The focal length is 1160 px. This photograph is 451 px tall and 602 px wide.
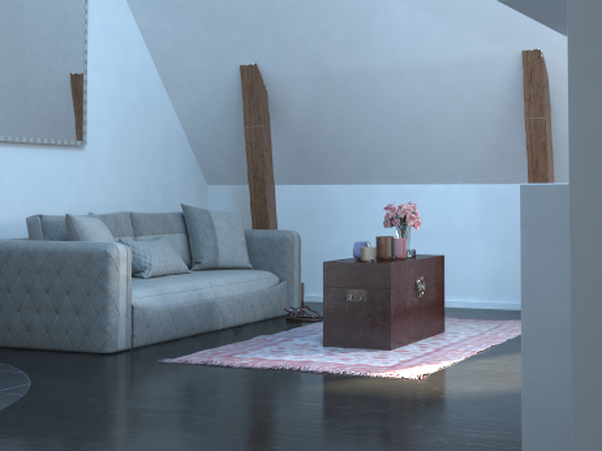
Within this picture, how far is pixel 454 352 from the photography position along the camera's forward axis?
21.2 ft

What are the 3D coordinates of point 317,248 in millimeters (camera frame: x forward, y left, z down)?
(9458, -136, 182)

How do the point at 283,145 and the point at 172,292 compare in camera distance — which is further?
the point at 283,145

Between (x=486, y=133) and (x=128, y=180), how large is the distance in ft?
8.96

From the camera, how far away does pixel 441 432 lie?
436 centimetres

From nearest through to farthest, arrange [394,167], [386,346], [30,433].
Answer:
1. [30,433]
2. [386,346]
3. [394,167]

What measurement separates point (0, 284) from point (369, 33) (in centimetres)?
313

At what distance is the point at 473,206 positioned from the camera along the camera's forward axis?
8852 millimetres

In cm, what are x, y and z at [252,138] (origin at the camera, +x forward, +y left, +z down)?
(891, 37, -67)

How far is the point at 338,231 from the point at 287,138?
860 millimetres

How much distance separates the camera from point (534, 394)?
12.0ft

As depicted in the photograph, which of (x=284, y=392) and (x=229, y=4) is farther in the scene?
(x=229, y=4)

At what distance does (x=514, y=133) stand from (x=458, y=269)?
3.94 feet

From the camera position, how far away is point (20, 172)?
776cm

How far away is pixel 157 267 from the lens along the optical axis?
24.8ft

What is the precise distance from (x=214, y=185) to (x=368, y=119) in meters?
1.73

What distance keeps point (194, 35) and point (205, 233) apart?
160 cm

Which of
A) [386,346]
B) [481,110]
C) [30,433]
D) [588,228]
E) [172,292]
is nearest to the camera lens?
[588,228]

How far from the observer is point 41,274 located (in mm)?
6671

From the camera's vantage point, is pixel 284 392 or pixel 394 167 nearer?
pixel 284 392

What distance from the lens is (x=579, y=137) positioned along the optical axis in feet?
5.19

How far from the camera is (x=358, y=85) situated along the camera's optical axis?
8.57 m

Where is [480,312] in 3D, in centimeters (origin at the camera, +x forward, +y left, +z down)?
(858, -133, 64)
